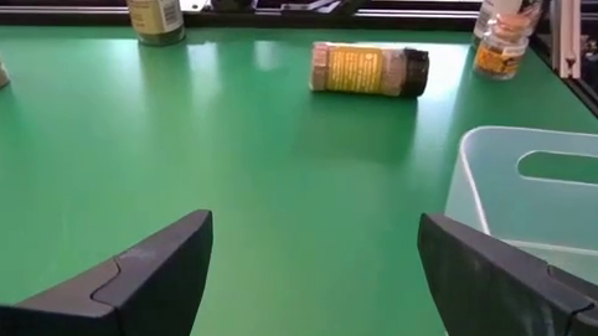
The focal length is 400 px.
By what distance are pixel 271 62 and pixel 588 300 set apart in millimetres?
395

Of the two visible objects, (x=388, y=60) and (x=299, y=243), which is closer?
(x=299, y=243)

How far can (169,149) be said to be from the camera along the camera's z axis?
320 mm

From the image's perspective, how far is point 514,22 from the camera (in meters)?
0.390

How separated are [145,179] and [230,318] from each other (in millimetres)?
131

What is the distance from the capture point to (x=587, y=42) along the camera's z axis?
500 mm

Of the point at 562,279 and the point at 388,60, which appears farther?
the point at 388,60

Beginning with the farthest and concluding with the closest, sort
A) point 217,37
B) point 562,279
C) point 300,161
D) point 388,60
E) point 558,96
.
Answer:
1. point 217,37
2. point 558,96
3. point 388,60
4. point 300,161
5. point 562,279

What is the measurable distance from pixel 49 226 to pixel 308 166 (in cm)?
18.4

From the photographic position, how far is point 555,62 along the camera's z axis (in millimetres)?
431

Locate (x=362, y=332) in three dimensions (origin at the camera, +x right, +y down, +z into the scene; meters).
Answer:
(0.033, 0.087, 0.214)

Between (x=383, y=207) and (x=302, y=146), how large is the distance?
3.35 inches

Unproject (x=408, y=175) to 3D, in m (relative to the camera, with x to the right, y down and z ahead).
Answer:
(0.081, 0.005, 0.304)

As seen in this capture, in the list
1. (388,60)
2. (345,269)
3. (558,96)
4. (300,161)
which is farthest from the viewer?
(558,96)

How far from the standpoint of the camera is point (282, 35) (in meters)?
0.478

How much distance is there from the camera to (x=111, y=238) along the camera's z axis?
253 millimetres

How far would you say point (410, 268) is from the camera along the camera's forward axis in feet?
0.800

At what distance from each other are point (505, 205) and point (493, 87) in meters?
0.200

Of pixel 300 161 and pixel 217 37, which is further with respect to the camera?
pixel 217 37

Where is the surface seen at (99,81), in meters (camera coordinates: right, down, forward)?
(-0.203, -0.089, 0.398)

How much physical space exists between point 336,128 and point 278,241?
0.128 meters

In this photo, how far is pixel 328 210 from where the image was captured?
0.277 m

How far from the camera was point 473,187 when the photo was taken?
6.94 inches
